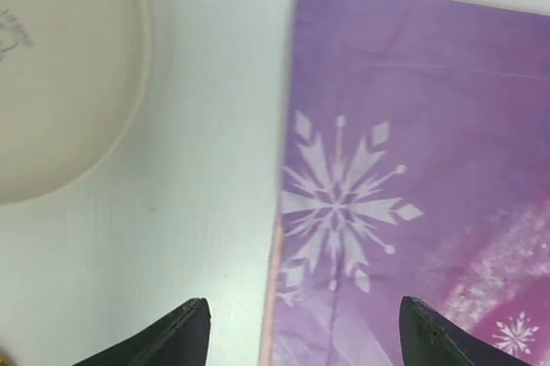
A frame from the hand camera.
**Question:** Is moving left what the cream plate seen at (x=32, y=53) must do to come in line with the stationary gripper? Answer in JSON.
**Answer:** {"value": false}

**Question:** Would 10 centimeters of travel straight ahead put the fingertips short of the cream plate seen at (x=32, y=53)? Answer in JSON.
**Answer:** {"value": true}

